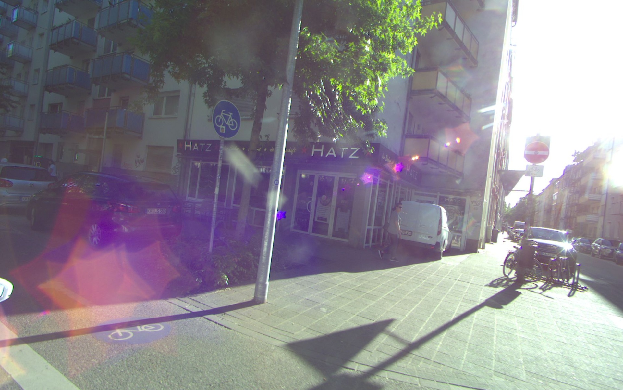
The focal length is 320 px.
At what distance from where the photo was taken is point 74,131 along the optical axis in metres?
20.5

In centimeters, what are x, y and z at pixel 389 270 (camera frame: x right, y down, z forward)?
(193, 163, 809)

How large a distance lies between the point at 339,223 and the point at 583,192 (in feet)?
202

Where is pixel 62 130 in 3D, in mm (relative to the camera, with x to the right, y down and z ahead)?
(-17544, -4936, 22393)

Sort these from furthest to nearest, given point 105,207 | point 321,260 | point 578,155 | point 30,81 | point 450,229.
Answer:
point 578,155 > point 30,81 > point 450,229 > point 321,260 > point 105,207

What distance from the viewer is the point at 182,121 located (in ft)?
52.4

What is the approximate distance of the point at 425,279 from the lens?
7738 mm

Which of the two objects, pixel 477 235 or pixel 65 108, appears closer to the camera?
pixel 477 235

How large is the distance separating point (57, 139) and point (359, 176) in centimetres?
2382

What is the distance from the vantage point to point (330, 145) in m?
11.0

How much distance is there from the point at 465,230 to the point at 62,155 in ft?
90.4

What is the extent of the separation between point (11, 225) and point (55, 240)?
2296 mm

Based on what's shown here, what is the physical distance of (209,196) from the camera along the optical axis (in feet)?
49.8

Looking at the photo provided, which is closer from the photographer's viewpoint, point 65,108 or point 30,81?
point 65,108

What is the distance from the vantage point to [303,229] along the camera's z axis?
14.5 metres

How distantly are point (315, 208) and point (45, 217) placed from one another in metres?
7.81

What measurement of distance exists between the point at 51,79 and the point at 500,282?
27.5 metres

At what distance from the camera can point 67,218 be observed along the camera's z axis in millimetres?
7056

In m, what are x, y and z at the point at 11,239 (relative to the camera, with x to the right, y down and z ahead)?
(-6.33, 0.72, 6.73)

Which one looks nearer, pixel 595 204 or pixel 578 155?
pixel 595 204

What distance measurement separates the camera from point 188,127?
1555cm

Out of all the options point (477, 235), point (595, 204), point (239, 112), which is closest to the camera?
point (239, 112)

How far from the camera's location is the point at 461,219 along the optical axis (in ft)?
49.9
